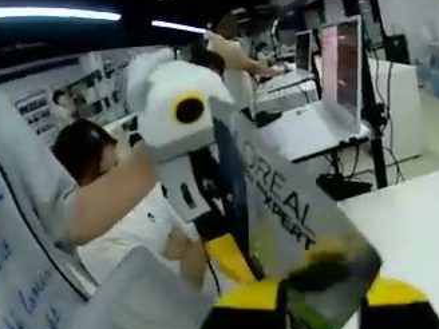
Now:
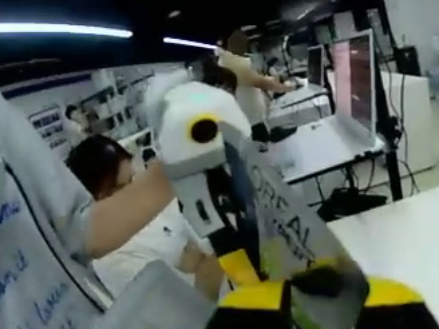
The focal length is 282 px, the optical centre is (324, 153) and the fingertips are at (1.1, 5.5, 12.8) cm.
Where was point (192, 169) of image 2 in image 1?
[176, 151]
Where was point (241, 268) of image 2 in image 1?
[229, 253]
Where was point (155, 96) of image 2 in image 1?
[139, 77]
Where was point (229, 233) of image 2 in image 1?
[216, 217]
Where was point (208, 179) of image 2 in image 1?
[192, 163]
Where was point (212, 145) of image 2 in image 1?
[197, 125]
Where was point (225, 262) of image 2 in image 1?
[211, 248]
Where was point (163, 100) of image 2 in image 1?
[148, 81]
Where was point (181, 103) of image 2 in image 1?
[166, 83]
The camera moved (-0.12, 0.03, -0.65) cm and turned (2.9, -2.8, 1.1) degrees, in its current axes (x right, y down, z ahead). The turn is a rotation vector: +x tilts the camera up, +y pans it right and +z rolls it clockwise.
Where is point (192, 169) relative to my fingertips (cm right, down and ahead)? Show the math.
Same point in image 1: (176, 151)
Lens distortion: too large to triangulate
Depth by eye ≈ 21.7 cm
Right of the camera ≈ -11.0 cm
Down from the camera ≈ 1.3 cm
From the fingertips = (right, down, depth) - fingertips = (-11.0, 1.3, 21.7) - (1.1, 5.5, 12.8) = (-12.1, -4.2, 8.9) cm
Would closing now pinch that exact spot? no
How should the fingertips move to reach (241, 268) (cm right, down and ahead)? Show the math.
Same point in image 1: (229, 253)
Lens distortion: too large to triangulate
Depth by eye ≈ 17.1 cm
Right of the camera ≈ -5.5 cm
Down from the camera ≈ 7.7 cm
From the fingertips = (right, down, depth) - fingertips = (-5.5, 7.7, 17.1) - (1.1, 5.5, 12.8) = (-6.6, 2.2, 4.3) cm
Would closing now pinch that exact spot? no
